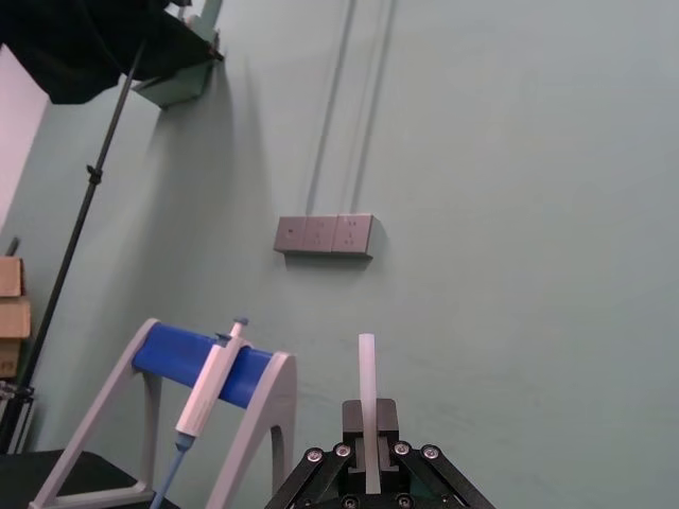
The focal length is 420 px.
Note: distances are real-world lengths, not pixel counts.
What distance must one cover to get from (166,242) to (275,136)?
505 millimetres

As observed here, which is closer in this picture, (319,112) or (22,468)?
(22,468)

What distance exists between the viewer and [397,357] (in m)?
0.81

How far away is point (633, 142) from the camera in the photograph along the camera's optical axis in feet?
2.27

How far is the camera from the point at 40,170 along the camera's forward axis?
220.0cm

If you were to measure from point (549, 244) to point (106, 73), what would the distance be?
124.1 centimetres

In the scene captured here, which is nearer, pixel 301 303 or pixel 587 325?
pixel 587 325

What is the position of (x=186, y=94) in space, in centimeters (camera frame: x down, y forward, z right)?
(-59.5, 148.3, -56.2)

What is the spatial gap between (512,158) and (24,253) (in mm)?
2246

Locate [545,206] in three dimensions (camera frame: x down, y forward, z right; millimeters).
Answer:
(-98, 740, 360)

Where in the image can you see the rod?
(366, 382)

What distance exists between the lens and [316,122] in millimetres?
1111

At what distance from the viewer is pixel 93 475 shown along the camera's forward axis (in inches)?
26.98

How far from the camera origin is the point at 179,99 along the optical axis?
1.51 m

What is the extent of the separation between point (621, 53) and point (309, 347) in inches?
32.55

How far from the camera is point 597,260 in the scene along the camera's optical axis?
0.67 meters

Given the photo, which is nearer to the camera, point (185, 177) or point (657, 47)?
point (657, 47)

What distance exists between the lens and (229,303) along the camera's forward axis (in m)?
1.10
